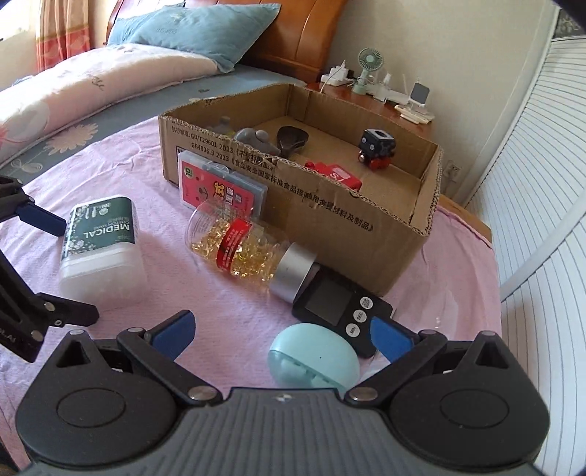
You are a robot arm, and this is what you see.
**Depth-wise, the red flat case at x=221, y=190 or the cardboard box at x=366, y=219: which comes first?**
The cardboard box.

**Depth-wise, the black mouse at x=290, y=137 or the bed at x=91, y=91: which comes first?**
The black mouse.

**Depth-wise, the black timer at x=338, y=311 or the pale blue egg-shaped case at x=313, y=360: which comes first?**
The pale blue egg-shaped case.

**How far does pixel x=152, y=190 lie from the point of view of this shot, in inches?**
9.9 in.

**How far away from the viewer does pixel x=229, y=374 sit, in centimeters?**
15.6 cm.

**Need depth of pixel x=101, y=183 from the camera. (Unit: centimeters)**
25.3 cm.

